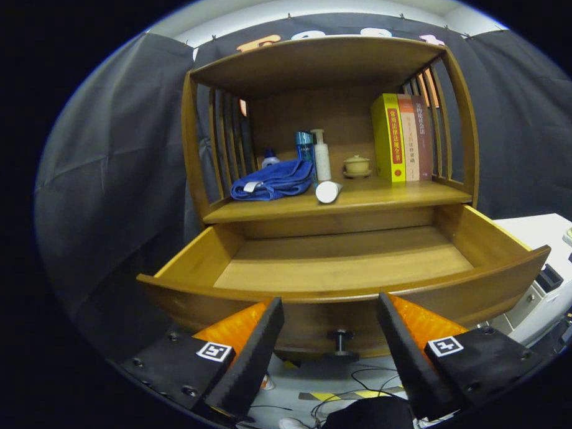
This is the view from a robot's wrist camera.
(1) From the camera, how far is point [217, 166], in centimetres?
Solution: Maybe 46.2 cm.
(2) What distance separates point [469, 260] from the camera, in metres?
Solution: Roughly 0.252 m from the viewpoint.
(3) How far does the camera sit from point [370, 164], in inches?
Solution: Its depth is about 23.9 in.
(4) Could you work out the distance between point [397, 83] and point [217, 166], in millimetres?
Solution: Somewhere around 631 mm.
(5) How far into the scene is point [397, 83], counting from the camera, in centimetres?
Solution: The depth is 46.0 cm.
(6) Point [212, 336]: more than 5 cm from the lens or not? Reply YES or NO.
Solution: YES
